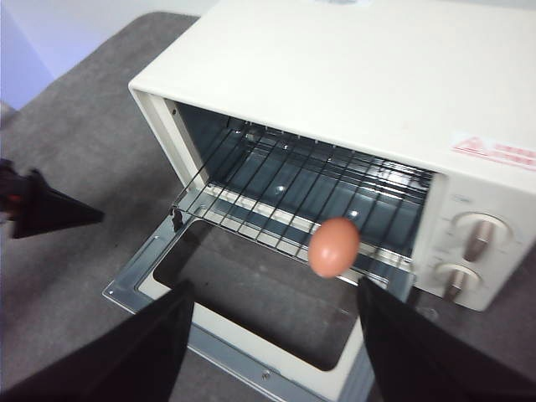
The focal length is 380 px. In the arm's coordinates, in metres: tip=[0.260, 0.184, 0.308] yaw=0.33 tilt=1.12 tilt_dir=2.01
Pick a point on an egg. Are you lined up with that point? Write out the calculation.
Egg: at (333, 246)
Spot straight below the gripper: below the image
Gap right in the image ≈ 0.016 m
Gap up in the image ≈ 0.140 m
Image right, in the arm's axes = (cos(yaw), sin(yaw)) = (cos(0.33), sin(0.33)) = (0.946, 0.324)
Image up, in the arm's axes = (-sin(yaw), cos(yaw)) = (-0.324, 0.946)
Move = gap right × image right + gap up × image up = 0.016 × (0.946, 0.324) + 0.140 × (-0.324, 0.946) = (-0.030, 0.138) m
New position = tip + move = (0.260, 0.184) + (-0.030, 0.138) = (0.230, 0.322) m
Distance to move = √((-0.030)² + 0.138²) = 0.141 m
Lined up (within 0.02 m)? 0.141 ≥ 0.02, so no
